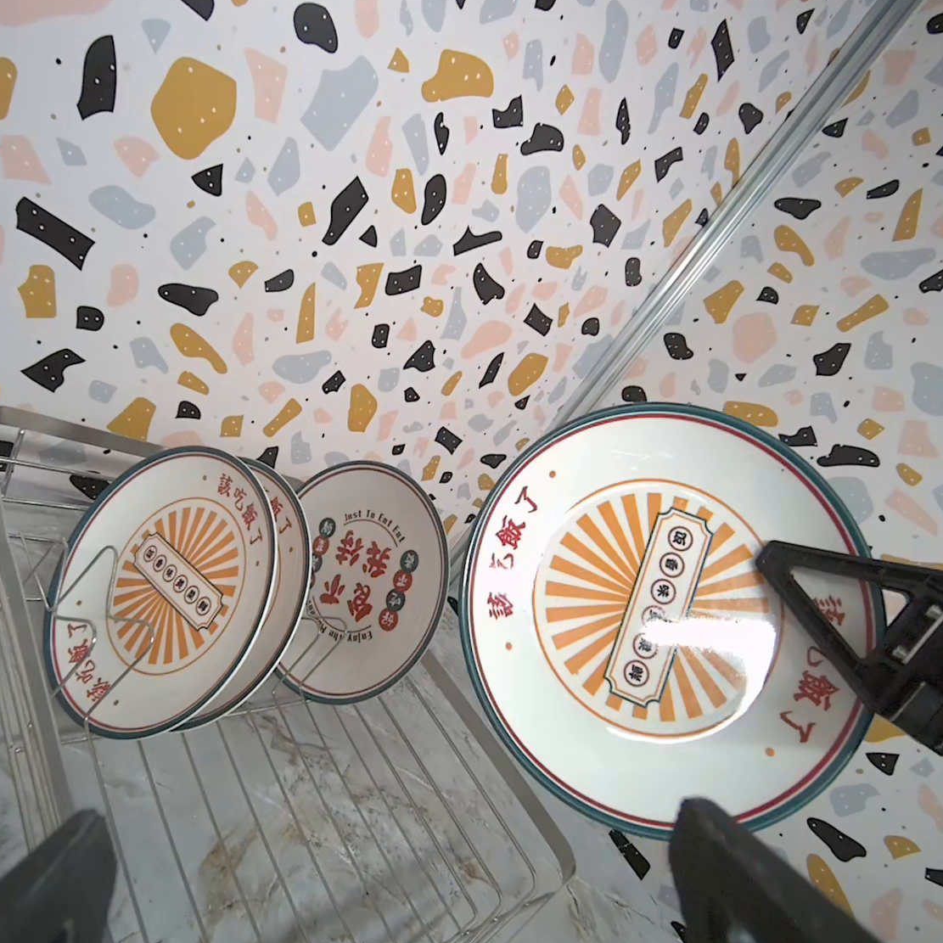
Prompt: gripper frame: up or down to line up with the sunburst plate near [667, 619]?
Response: down

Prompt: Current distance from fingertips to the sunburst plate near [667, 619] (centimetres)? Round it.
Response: 24

